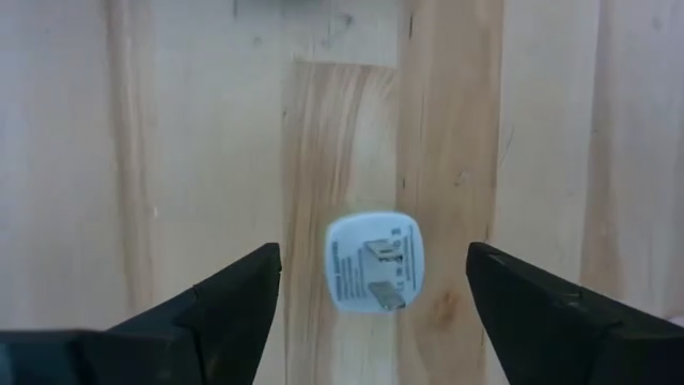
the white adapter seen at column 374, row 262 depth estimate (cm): 10
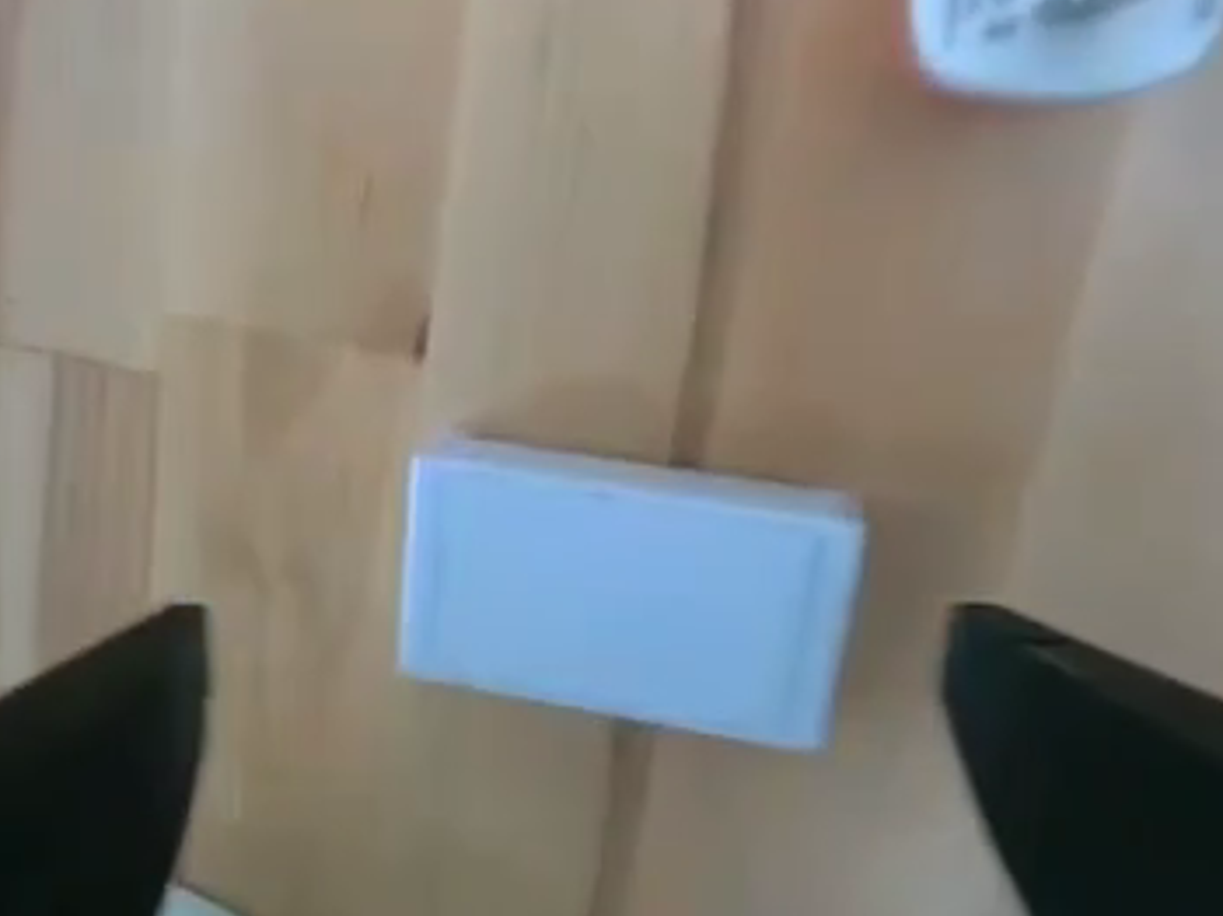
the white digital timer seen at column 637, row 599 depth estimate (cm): 16
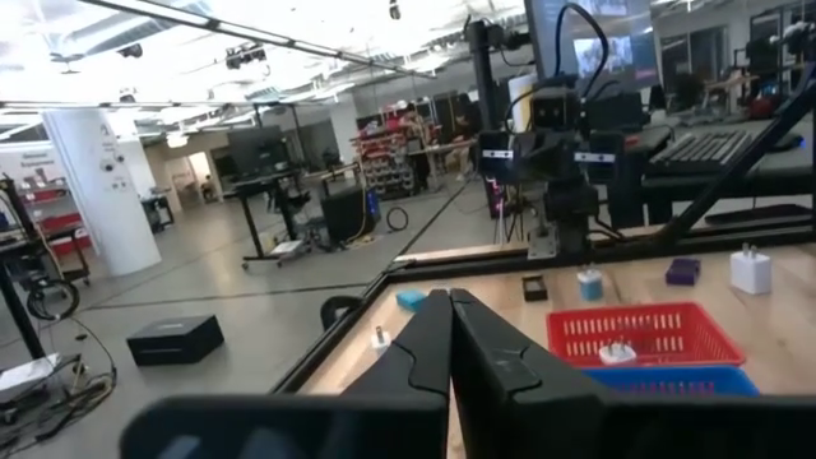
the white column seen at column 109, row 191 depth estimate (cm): 463
